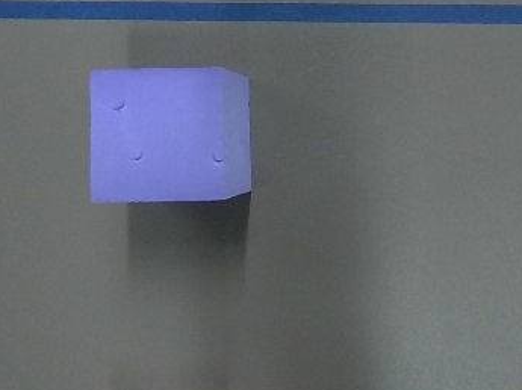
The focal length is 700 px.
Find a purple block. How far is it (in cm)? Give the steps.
Location: (168, 126)
Edges: (170, 68), (170, 200)
Apparent size = 200 − 68 = 132 px
Physical size ≈ 5.9 cm
Distance = focal length × physical size / apparent size = 700 × 5.9 / 132 = 31.3 cm
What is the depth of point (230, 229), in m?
0.374
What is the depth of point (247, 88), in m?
0.370
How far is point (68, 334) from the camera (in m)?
0.375
